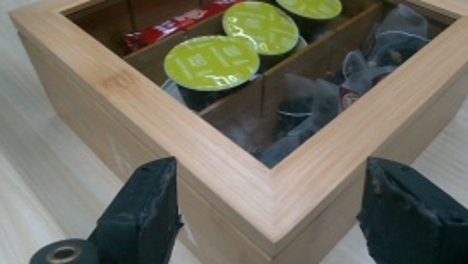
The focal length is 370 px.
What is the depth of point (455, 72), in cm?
19.7
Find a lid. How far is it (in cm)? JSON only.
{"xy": [211, 62], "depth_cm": 20.7}
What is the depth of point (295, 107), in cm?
23.8
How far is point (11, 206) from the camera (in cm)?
24.3
